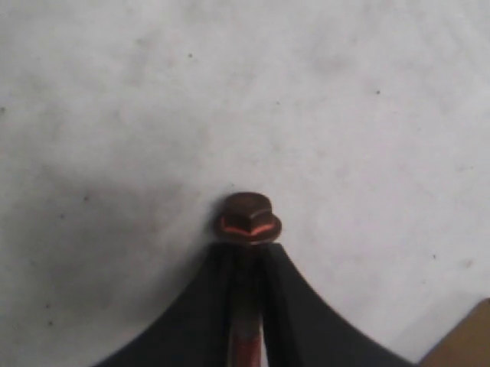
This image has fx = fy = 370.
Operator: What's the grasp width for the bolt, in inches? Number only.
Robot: 0.8
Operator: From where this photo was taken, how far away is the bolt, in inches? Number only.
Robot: 4.3
